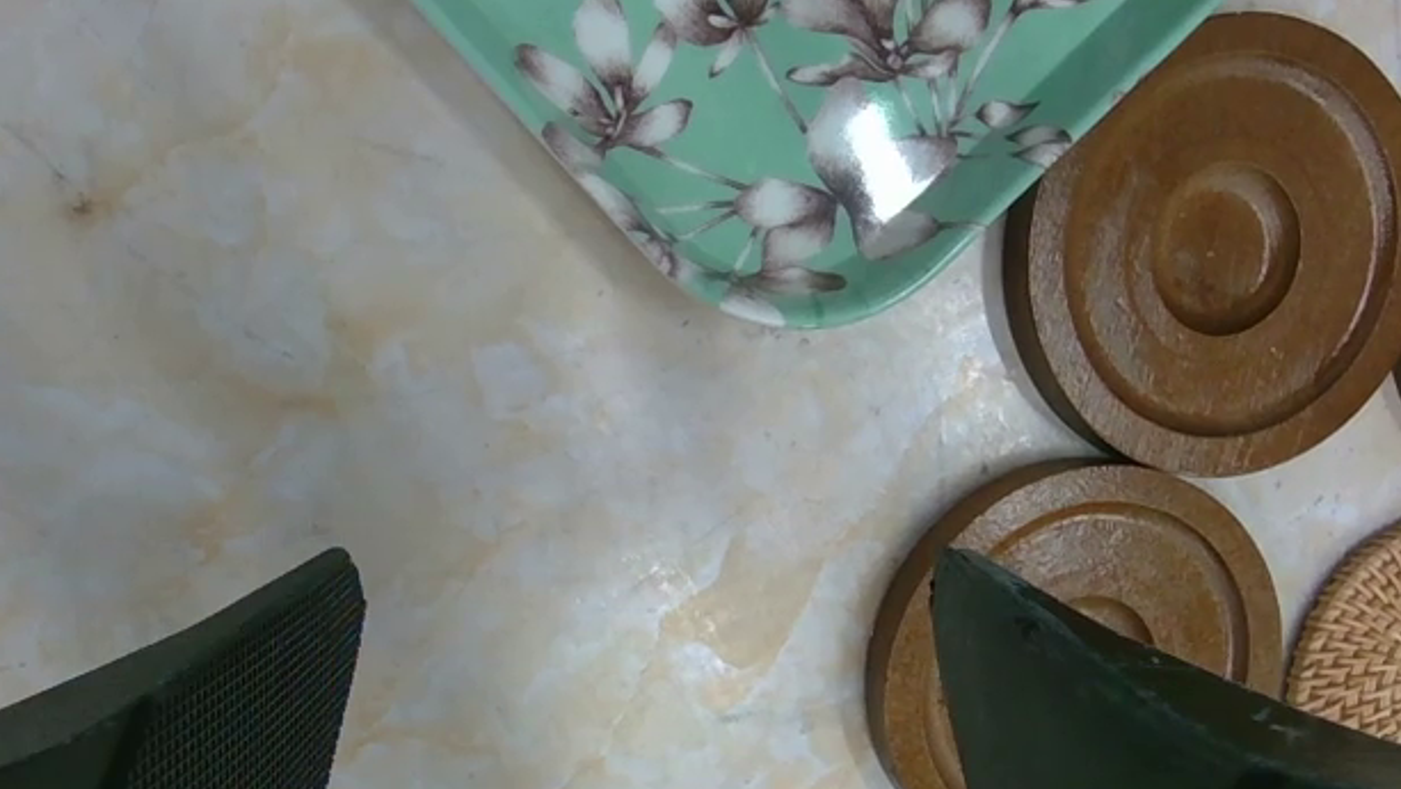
(1) For my lab report, what is the width of the brown coaster at 1223,232, in centimetres?
Solution: 11.1
(2) Tell me the distance from the viewpoint to the green floral tray at 807,72. Use centimetres.
Solution: 21.8
